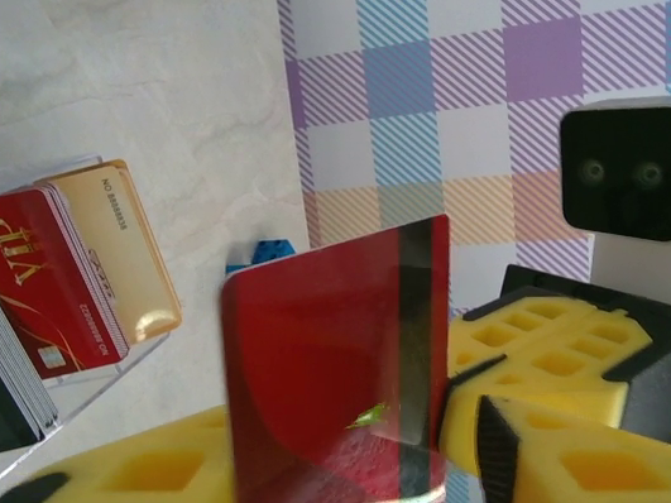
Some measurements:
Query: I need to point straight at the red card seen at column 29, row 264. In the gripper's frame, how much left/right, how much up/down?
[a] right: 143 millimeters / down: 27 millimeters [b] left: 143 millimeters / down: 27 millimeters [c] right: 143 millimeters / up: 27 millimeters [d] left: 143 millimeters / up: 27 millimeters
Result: [b] left: 143 millimeters / down: 27 millimeters
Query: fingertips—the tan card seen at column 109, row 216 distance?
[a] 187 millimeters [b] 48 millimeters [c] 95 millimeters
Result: [a] 187 millimeters
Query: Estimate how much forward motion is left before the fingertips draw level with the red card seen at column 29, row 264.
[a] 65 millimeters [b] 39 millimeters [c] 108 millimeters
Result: [c] 108 millimeters
